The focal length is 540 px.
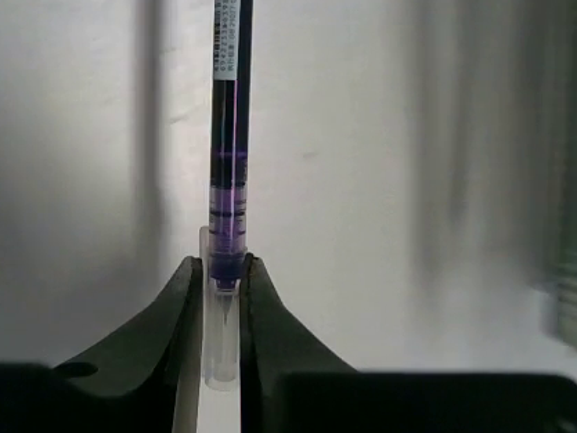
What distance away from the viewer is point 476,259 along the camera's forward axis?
0.816ft

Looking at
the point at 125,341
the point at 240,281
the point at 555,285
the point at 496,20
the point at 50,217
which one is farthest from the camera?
the point at 555,285

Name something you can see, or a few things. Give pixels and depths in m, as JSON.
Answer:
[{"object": "thin purple pen", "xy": [230, 78], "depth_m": 0.127}]

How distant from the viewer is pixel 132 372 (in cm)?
7.2

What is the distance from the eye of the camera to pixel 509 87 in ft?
0.775

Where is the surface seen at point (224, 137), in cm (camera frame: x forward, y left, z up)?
(13.1, 1.6, 1.9)

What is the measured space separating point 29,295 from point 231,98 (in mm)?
105

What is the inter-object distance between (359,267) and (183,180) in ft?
0.270

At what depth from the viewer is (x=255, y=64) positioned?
19.2 cm

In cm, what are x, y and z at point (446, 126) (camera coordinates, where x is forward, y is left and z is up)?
(22.8, -6.5, 3.7)

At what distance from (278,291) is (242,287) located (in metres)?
0.094

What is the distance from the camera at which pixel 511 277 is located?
259mm

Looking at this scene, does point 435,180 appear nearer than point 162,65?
No

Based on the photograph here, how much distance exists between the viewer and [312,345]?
8.8 centimetres

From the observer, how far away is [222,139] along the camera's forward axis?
0.131 metres

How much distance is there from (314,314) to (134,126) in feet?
0.339

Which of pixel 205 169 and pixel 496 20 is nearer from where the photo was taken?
pixel 205 169

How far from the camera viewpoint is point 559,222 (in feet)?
0.862
